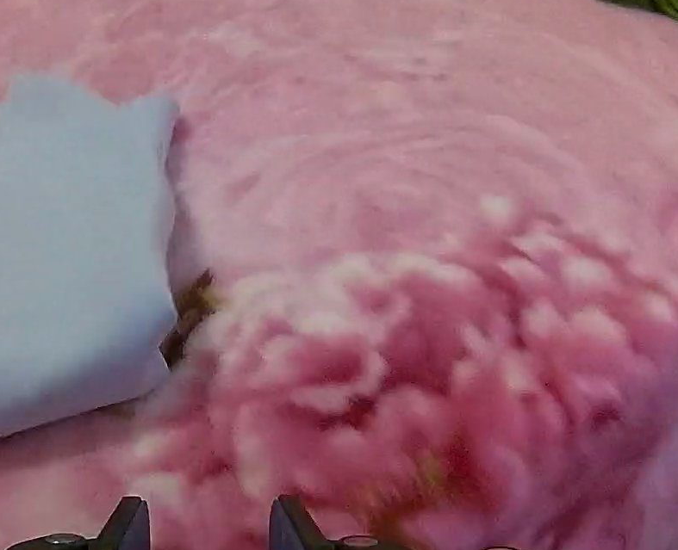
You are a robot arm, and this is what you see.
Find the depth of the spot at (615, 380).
Approximately 204 millimetres.
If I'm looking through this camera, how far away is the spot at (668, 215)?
Approximately 251 millimetres.
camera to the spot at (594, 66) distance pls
Approximately 339 millimetres.
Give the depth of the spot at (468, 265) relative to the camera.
Approximately 234 millimetres.
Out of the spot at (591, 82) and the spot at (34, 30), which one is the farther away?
The spot at (34, 30).
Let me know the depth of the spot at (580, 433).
Approximately 197 millimetres.
